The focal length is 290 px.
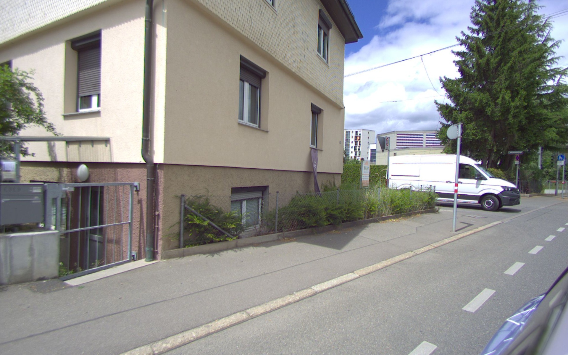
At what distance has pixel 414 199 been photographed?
1010 centimetres

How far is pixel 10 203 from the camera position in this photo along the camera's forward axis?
3339 mm

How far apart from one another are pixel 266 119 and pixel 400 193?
5.19 meters

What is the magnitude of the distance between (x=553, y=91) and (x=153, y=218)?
1212 inches

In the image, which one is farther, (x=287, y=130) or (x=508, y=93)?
(x=508, y=93)

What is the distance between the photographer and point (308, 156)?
9338 mm

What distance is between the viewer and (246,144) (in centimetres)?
629

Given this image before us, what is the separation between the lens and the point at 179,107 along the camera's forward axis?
464cm

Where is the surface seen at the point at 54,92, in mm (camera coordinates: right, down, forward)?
(-4483, -1556, 5846)

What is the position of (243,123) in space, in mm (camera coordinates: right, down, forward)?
(-813, -1085, 6512)

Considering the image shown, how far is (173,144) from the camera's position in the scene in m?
4.57

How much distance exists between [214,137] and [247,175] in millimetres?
1299

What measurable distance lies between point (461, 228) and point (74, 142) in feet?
31.2

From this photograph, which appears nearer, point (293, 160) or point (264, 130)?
point (264, 130)

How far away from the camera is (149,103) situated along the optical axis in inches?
174

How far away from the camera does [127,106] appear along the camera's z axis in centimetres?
480

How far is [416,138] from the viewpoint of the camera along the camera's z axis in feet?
209

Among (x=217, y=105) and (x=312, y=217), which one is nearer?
(x=217, y=105)

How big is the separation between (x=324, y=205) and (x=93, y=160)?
493 centimetres

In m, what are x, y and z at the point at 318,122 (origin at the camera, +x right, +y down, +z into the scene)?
(1.37, -1.76, 10.47)

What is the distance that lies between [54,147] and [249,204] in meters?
4.17

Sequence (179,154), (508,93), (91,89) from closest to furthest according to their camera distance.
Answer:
1. (179,154)
2. (91,89)
3. (508,93)

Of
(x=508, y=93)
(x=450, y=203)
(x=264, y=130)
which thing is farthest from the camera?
(x=508, y=93)
